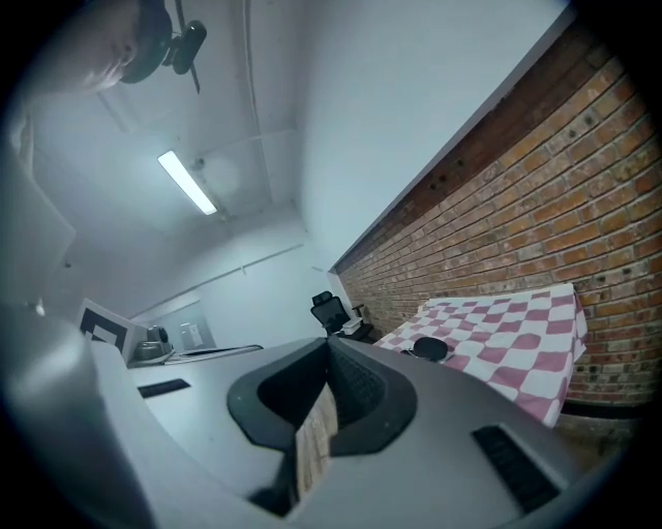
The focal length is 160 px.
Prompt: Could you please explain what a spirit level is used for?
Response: A spirit level is used to check whether a surface is perfectly horizontal or vertical.

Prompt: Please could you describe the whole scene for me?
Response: A fisheye camera looks across an indoor room with pale walls and a lit ceiling light, and a brick wall runs along the right side. A surface covered with a checked cloth stands by the bricks with a dark round object on it, and a black office chair is in the background. Grey and black parts of a device fill the foreground, and part of a person seems to be visible at the upper left.

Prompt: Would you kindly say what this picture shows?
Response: It is a wide-angle view of a room with a brick wall, a checked cloth, a dark office chair and a lit ceiling light, with part of a grey device in the foreground.

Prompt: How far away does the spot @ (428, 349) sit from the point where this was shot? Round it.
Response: The spot @ (428, 349) appears at a camera distance of 0.5 meters.

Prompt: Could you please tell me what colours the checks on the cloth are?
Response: Dusky pink and white

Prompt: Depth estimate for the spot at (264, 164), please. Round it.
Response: The spot at (264, 164) sits 2.0 meters from the camera.

